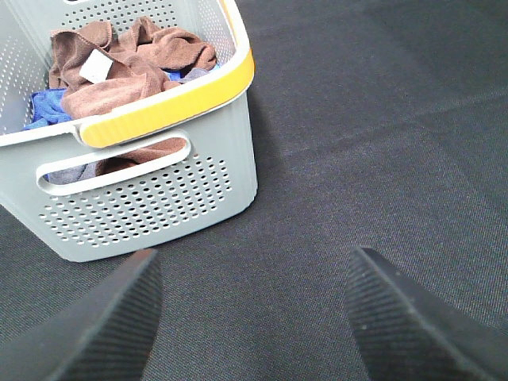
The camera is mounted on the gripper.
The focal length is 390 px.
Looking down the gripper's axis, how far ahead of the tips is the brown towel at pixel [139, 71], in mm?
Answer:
Measured along the approach axis, the fingertips are short of the brown towel at pixel [139, 71] by 396 millimeters.
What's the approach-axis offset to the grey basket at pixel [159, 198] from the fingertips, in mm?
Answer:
Moving straight along its axis, the tool tip reaches the level of the grey basket at pixel [159, 198] after 229 millimeters.
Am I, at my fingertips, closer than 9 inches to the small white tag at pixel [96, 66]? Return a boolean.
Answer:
false
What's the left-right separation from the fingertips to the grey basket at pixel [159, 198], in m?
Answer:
The side-to-side move that centers the gripper on the grey basket at pixel [159, 198] is 0.083 meters to the left.
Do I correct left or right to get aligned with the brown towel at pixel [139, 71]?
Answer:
To line up with the brown towel at pixel [139, 71], the gripper must shift left.
